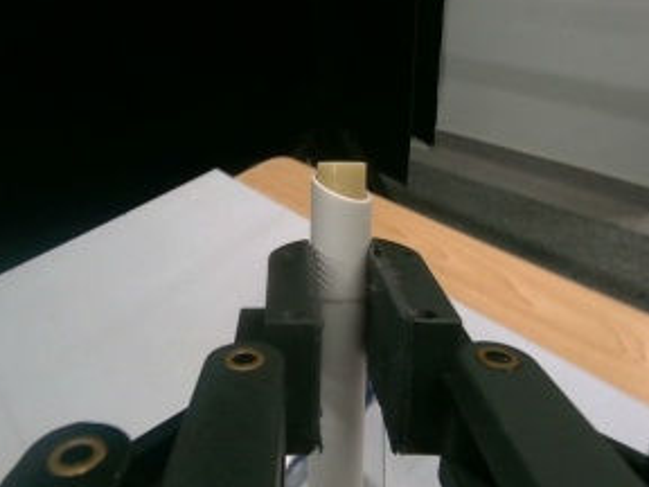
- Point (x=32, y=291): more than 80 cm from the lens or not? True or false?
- False
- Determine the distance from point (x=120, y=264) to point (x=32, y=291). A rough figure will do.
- Approximately 8 cm
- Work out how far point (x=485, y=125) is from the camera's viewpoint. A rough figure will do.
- Approximately 177 cm
